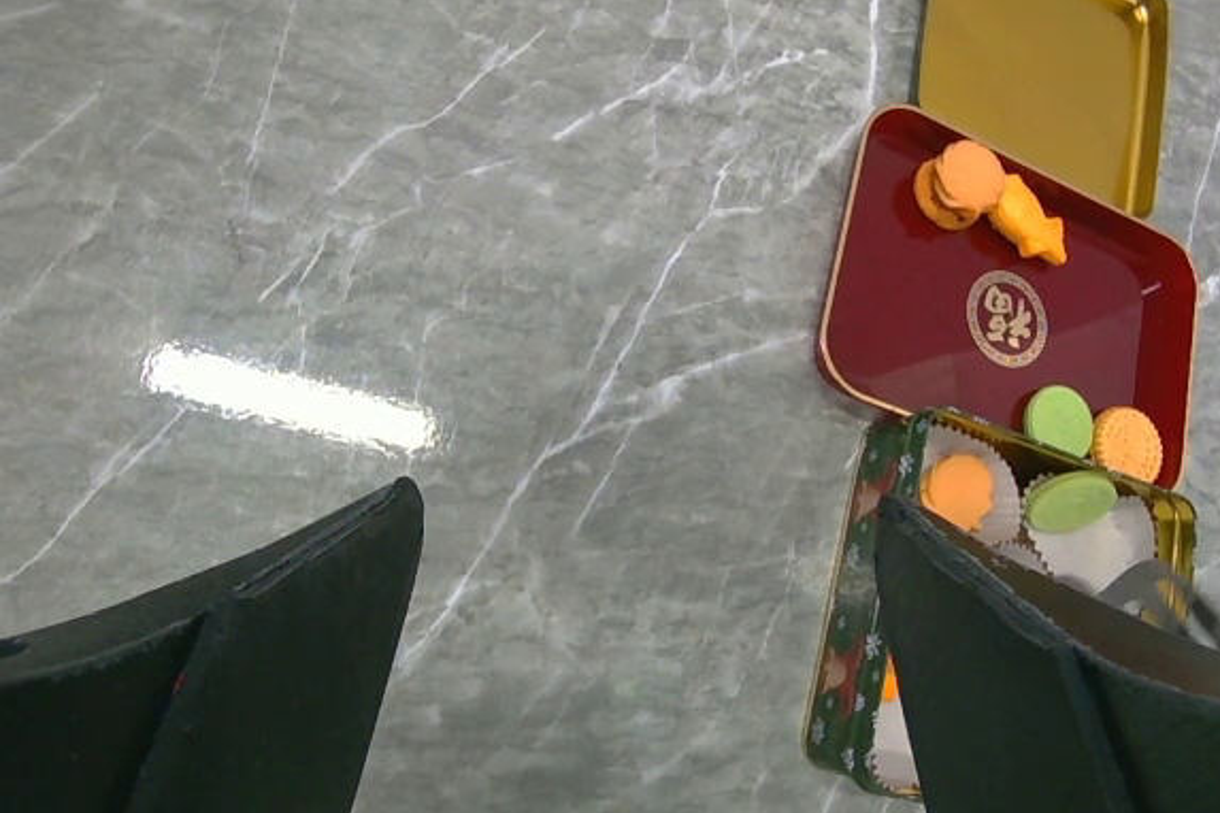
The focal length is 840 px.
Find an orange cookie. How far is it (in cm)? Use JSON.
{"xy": [1129, 445], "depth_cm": 46.5}
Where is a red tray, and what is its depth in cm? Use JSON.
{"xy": [940, 318], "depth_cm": 45.0}
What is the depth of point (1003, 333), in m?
0.46
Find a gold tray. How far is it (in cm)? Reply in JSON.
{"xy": [1044, 58], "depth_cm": 51.3}
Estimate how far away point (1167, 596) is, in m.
0.42
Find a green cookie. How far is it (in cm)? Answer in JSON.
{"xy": [1067, 501], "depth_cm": 42.3}
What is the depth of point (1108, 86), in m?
0.53
